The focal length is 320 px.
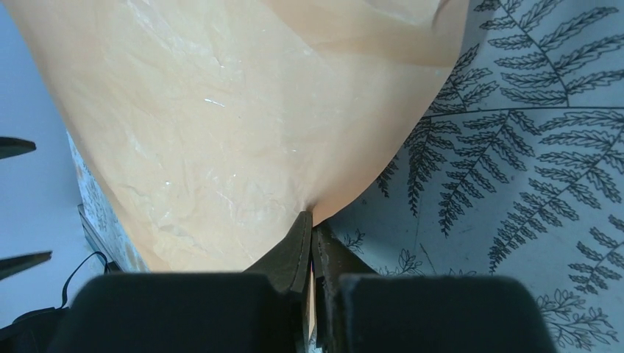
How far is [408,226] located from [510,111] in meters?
0.052

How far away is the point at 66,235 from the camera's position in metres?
0.648

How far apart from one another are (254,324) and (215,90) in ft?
0.480

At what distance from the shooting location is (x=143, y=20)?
17.3 cm

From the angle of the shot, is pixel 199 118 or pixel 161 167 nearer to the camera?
pixel 199 118

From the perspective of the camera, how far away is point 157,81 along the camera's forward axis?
0.185 m

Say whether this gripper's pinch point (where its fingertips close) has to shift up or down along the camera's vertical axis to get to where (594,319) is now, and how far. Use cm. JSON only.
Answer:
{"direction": "down", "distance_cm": 2.0}

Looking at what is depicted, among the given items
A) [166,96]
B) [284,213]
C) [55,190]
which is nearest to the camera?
[284,213]

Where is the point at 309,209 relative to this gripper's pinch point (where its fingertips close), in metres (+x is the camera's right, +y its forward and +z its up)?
(-0.002, -0.005, 0.005)

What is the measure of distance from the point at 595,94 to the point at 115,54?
0.235 m

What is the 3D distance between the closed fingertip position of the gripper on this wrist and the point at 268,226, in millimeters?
28

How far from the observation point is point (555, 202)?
86mm

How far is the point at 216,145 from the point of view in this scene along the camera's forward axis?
0.559 feet

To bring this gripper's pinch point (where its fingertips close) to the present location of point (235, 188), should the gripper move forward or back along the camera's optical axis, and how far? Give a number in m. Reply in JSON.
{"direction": "forward", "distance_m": 0.021}

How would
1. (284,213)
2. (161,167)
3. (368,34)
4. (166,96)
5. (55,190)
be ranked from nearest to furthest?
1. (368,34)
2. (284,213)
3. (166,96)
4. (161,167)
5. (55,190)

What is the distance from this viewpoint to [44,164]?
1.897ft

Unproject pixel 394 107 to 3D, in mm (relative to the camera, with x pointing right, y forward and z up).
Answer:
(27, 111, 25)

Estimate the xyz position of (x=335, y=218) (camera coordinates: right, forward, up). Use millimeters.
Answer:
(9, 145, -17)

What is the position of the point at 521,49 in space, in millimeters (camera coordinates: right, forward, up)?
(55, 84, 35)

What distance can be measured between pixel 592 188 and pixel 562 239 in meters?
0.016

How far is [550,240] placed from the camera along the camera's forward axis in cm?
8.9

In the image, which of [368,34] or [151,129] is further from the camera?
[151,129]

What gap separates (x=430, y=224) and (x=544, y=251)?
1.35 inches

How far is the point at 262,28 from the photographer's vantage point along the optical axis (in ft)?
0.430

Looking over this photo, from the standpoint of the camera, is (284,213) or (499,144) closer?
(499,144)

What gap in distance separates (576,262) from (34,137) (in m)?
0.740

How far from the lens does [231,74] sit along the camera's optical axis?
0.489 ft
